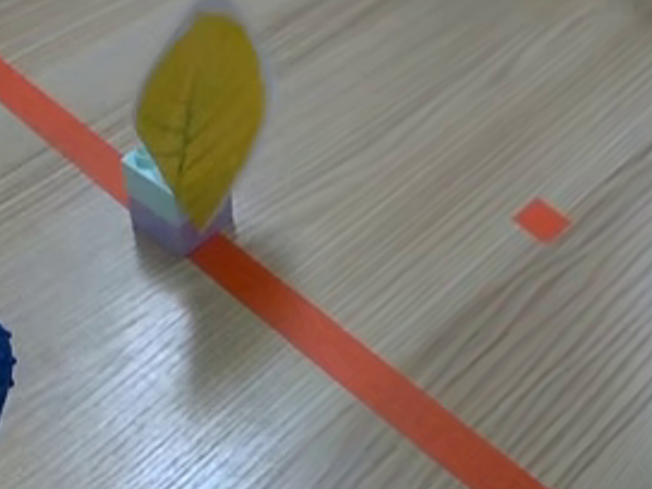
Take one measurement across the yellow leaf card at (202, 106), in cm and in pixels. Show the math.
Physical size ≈ 6.4 cm
Endpoints: (164, 178), (246, 26)
Apparent size = √((246 - 164)² + (178 - 26)²) = 173 px
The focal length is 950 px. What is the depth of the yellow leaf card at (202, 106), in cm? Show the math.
Depth = focal length · physical size / apparent size = 950 · 6.4 / 173 = 35.1 cm
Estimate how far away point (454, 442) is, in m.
0.349
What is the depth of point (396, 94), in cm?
47.1
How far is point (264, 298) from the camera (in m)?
0.391
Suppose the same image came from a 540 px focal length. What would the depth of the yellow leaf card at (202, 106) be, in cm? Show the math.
Depth = focal length · physical size / apparent size = 540 · 6.4 / 173 = 20.0 cm
